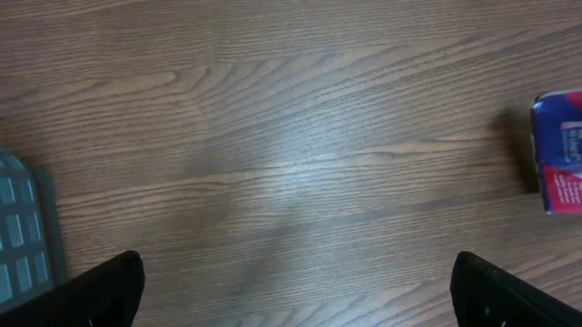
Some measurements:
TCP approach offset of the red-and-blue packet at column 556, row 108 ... 22.1 cm
